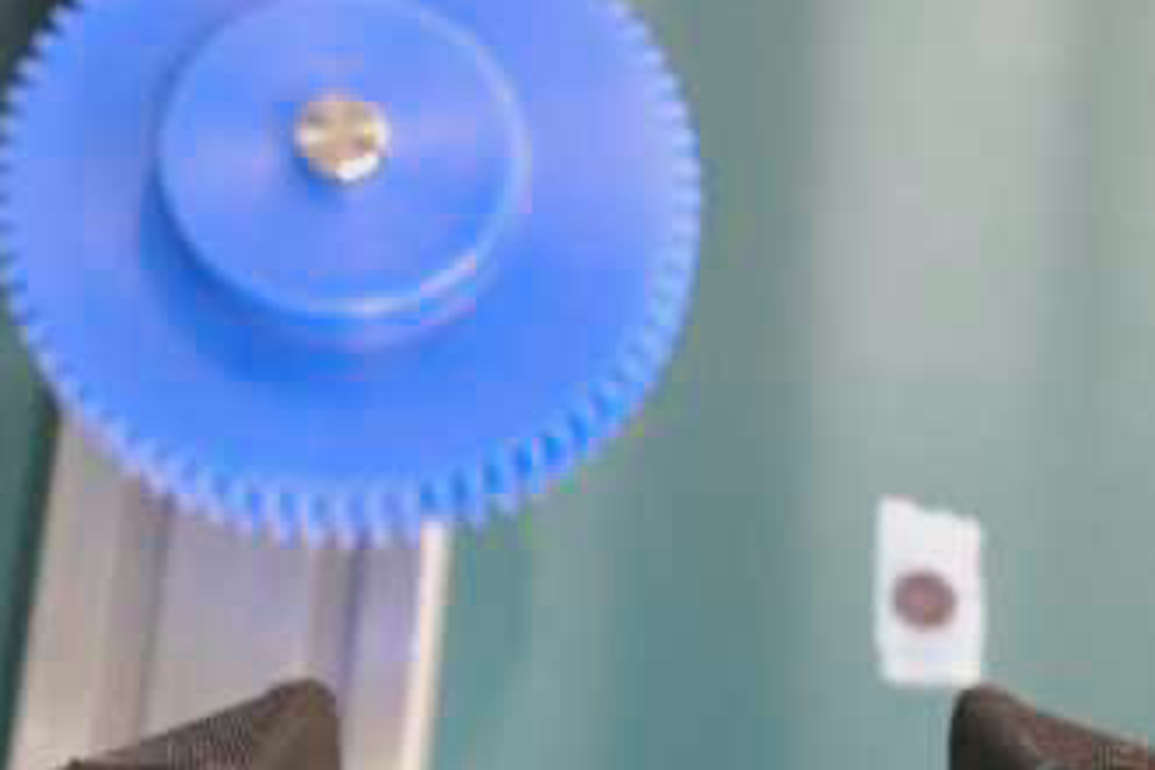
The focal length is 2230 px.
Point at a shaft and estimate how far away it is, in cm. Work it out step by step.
Position in the image: (341, 138)
Edge pixels: (294, 127), (385, 150)
Apparent size = √((385 − 294)² + (150 − 127)²) = 94 px
Actual size ≈ 1.3 cm
Distance = focal length × actual size / apparent size = 2230 × 1.3 / 94 = 30.8 cm
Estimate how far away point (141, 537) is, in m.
0.361
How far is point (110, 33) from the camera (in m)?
0.318
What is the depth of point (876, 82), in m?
0.406
